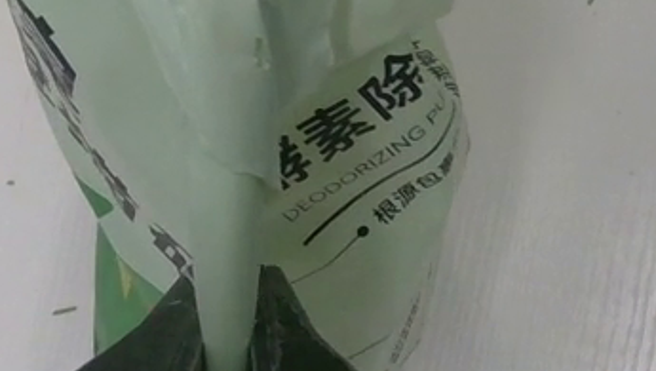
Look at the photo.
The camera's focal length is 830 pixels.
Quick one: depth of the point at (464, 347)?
About 325 millimeters.

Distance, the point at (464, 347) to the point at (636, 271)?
About 70 millimeters.

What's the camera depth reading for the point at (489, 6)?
About 333 millimeters.

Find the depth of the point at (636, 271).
About 318 millimeters.

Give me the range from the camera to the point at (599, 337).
About 318 millimeters.

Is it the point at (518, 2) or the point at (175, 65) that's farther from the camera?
The point at (518, 2).

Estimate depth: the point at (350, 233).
About 181 millimeters.

